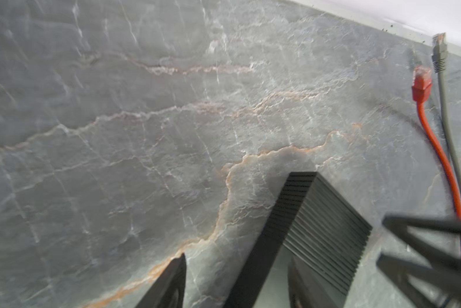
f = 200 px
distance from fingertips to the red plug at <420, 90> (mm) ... 246
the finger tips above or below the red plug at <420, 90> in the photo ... below
